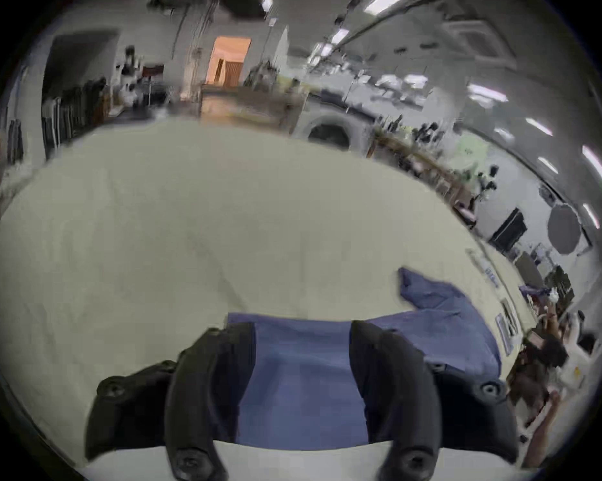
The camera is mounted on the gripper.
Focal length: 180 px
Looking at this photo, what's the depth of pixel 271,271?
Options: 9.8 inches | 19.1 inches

9.8 inches

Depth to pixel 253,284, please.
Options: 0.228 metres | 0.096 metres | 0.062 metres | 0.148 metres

0.228 metres

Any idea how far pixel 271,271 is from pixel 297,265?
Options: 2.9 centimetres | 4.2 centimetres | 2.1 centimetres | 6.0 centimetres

4.2 centimetres

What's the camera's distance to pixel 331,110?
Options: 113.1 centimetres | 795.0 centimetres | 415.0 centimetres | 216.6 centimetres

113.1 centimetres

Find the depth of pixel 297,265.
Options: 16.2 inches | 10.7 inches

10.7 inches

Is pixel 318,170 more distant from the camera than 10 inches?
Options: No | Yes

Yes

